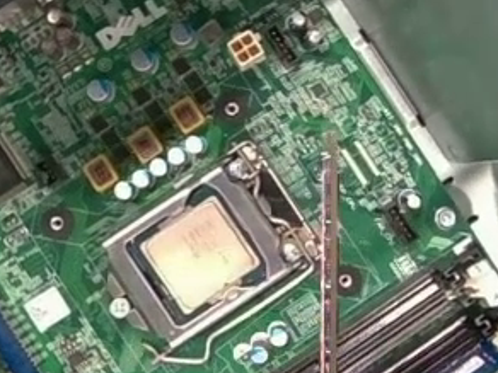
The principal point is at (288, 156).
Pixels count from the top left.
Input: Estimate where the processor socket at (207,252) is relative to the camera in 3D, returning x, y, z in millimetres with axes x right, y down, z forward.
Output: (-29, 34, 240)
